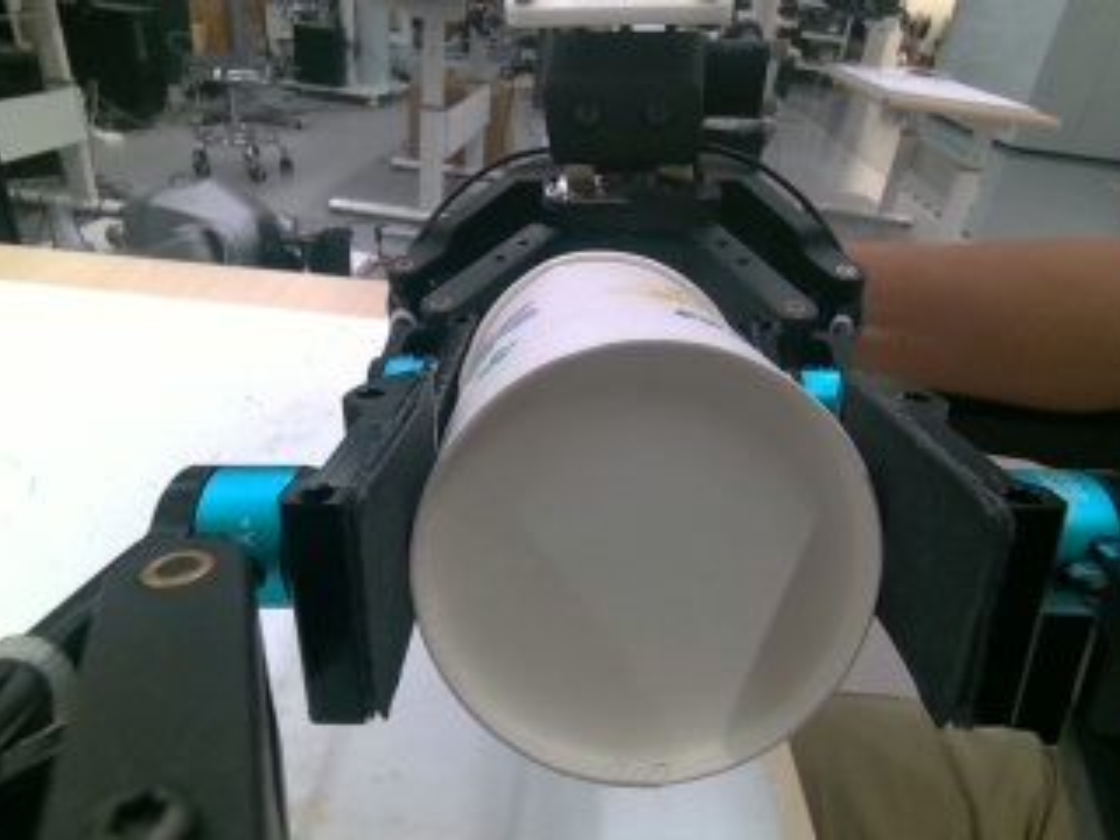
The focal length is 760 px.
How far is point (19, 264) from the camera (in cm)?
57.6
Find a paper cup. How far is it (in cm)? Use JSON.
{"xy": [645, 533], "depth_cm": 8.3}
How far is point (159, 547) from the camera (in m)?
0.069
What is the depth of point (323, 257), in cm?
190.7
